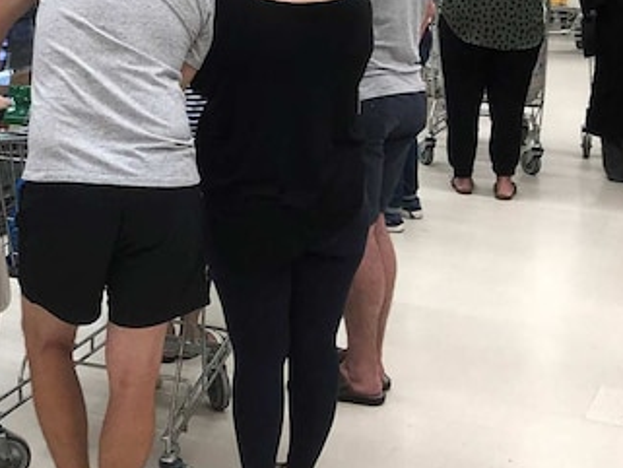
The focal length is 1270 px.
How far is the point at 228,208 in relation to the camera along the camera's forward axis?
2892mm

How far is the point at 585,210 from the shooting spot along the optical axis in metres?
6.36

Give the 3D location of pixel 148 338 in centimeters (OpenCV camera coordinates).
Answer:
(-35, 23, 278)

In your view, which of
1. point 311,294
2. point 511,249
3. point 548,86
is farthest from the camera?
point 548,86

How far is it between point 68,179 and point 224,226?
440 mm

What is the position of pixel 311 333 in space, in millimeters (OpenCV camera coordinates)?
(-4, 235, 3115)

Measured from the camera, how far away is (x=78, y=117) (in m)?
2.60

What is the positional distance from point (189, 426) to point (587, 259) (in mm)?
2365

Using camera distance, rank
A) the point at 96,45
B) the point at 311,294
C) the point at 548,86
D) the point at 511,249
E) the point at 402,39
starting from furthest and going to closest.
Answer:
the point at 548,86 > the point at 511,249 > the point at 402,39 > the point at 311,294 > the point at 96,45

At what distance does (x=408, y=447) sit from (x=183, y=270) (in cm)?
130

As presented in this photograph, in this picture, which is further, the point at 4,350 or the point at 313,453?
the point at 4,350

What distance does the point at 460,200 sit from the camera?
6.42 meters

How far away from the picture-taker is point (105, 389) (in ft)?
13.3

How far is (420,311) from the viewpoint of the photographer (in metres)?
4.90

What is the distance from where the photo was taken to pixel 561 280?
534 cm

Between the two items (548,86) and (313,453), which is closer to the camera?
(313,453)

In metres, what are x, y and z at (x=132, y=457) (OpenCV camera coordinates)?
(-0.40, 0.50, 2.86)

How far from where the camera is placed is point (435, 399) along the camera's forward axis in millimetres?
4131

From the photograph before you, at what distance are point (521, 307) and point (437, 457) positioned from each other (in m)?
1.38

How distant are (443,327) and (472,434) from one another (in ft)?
2.89

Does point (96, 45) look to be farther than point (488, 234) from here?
No

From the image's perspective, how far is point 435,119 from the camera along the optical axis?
294 inches

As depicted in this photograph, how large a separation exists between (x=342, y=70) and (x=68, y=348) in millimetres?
873
